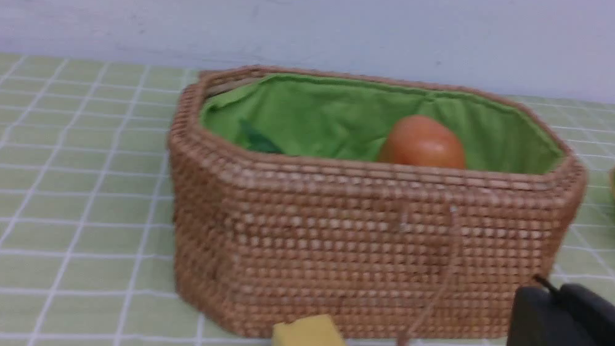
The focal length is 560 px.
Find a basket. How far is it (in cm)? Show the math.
Pixel: (400, 248)
Opposite edges: (174, 195), (568, 226)
Size in pixels = √((568 - 174)² + (226 - 195)²) = 395 px
Actual size ≈ 24.1 cm
Distance = focal length · actual size / size in pixels = 560 · 24.1 / 395 = 34.2 cm
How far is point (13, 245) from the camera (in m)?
0.386
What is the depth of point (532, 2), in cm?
77.1
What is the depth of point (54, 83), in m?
0.637
